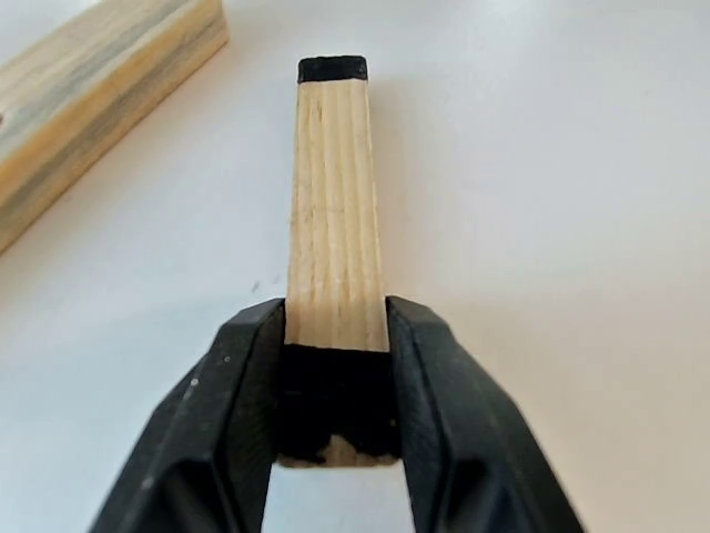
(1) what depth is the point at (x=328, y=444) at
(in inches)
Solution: 3.1 in.
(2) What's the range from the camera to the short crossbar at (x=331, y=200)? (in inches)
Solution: 4.3 in.
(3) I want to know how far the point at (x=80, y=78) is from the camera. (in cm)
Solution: 12.9 cm.
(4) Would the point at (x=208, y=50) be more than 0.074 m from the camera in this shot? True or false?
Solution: True.
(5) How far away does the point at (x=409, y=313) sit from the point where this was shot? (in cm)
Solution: 8.1 cm.
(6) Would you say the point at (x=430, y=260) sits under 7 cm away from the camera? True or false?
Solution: False.
